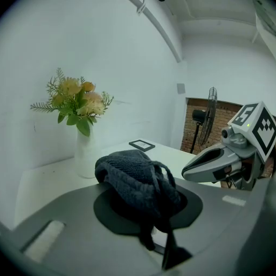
Operator: Nearer to camera: the spot at pixel x=143, y=122, or the cloth located at x=133, y=174?
Robot: The cloth located at x=133, y=174
Operator: Of the spot at pixel x=127, y=190 and the spot at pixel x=93, y=74, is the latter farther from the camera?
Robot: Yes
Operator: Could you estimate how far the spot at pixel x=83, y=189 is from the camera in cm?
Robot: About 7.0cm
Operator: Can you tell if the spot at pixel x=197, y=71 is closer to the camera than the spot at pixel x=124, y=171?
Robot: No
Operator: Camera-to-spot at pixel x=203, y=88 range in cm?
Robot: About 109.4cm
Operator: How far is the spot at pixel x=203, y=88 from the cloth located at x=133, y=174 in cm?
Robot: About 184.8cm
Operator: Please determine how far apart the spot at pixel x=124, y=171 and the spot at pixel x=197, y=71 are. Report lengths in cm.
Robot: About 199.6cm
